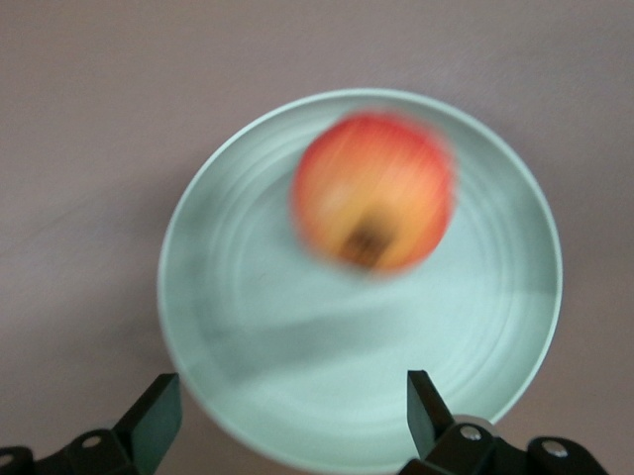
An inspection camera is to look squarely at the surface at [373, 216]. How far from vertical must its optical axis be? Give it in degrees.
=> 11
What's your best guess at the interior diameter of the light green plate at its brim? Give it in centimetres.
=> 22
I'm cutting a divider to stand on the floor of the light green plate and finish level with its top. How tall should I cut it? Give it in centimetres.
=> 2
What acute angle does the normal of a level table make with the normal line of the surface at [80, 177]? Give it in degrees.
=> 0
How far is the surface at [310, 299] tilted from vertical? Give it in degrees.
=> 89
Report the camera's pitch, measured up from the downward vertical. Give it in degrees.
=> 10
